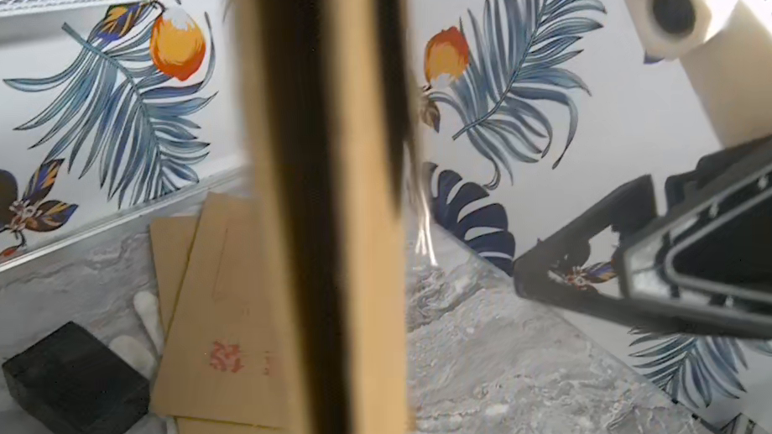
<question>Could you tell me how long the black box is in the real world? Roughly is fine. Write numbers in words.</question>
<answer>four inches</answer>
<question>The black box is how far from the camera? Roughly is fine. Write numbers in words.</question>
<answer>nineteen inches</answer>
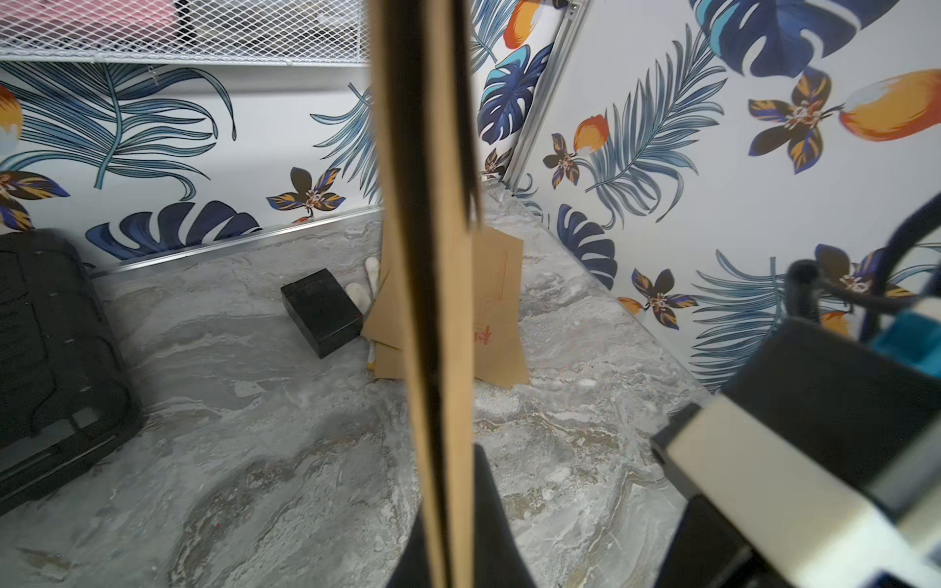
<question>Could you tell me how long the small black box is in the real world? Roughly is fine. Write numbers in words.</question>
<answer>four inches</answer>
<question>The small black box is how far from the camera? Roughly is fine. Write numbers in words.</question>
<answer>eighteen inches</answer>
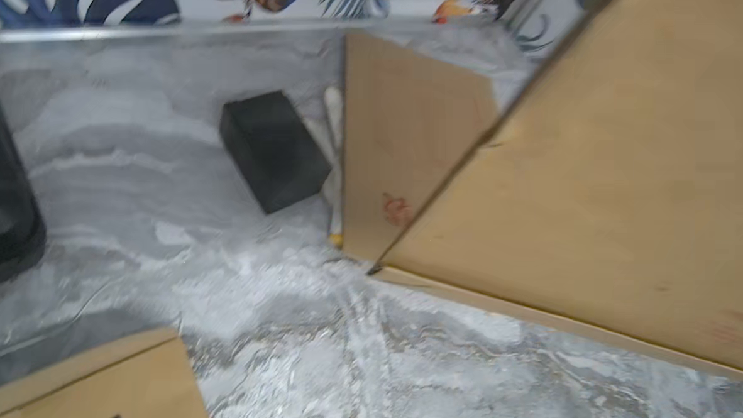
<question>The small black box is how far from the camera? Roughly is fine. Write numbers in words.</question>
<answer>seventeen inches</answer>
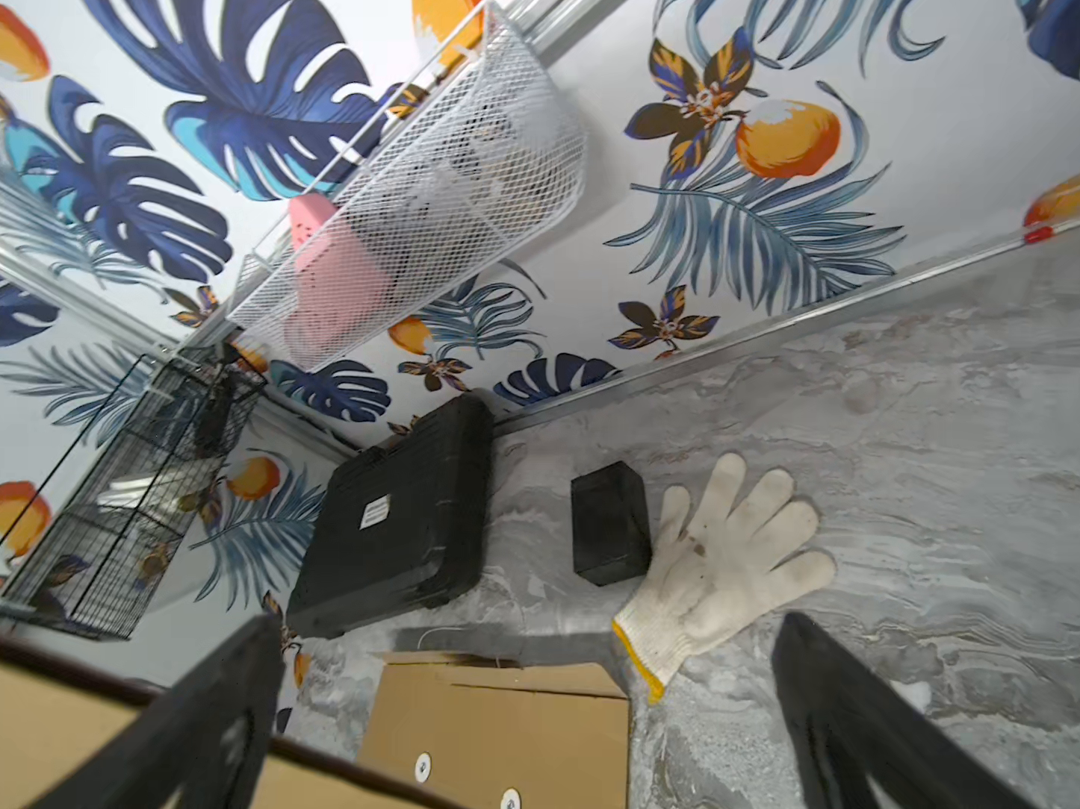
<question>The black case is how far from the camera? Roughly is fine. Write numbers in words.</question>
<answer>twenty-eight inches</answer>
